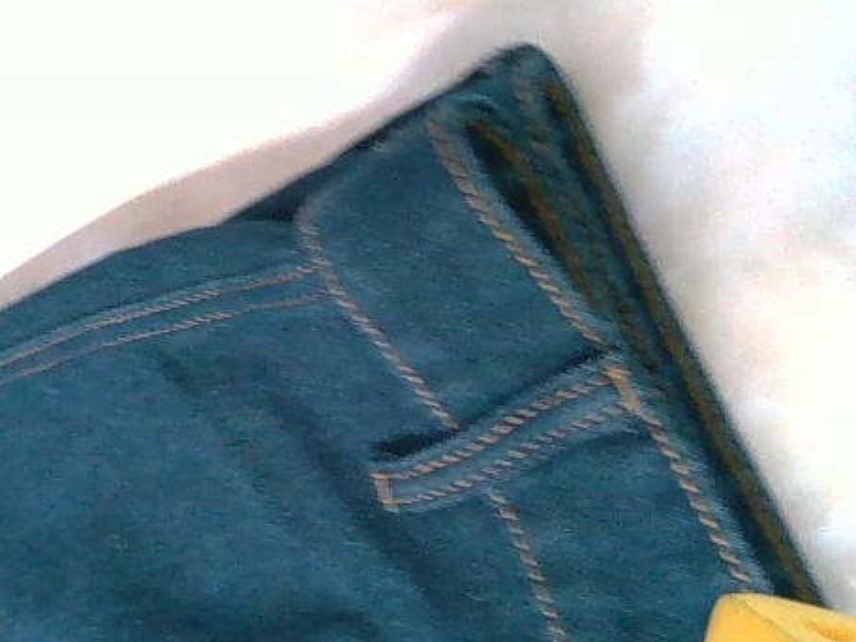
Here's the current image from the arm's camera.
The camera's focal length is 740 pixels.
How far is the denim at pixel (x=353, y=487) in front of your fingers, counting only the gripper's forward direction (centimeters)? 9 centimeters.
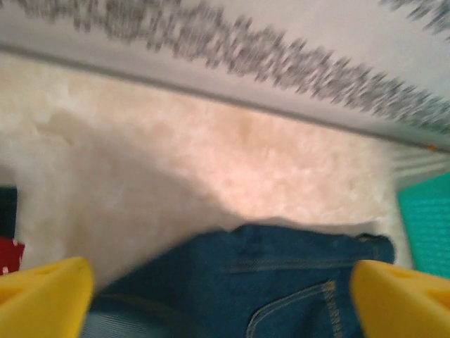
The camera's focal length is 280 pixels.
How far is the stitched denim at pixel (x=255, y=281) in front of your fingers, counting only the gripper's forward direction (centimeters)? 14 centimeters.
